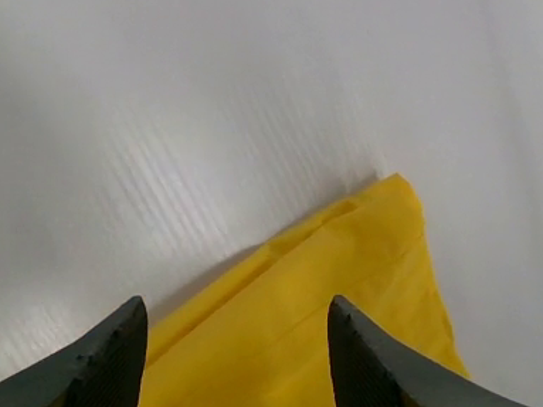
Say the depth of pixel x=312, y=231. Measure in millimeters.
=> roughly 269 mm
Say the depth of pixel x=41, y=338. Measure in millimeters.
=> roughly 206 mm
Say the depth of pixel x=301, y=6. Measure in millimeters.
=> roughly 268 mm
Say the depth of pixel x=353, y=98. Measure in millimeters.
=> roughly 290 mm
